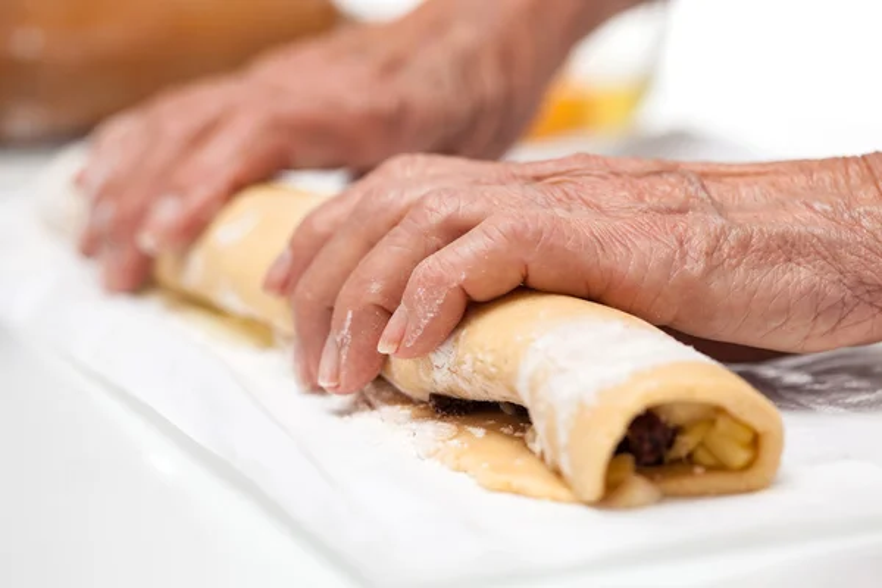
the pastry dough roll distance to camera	69 cm.
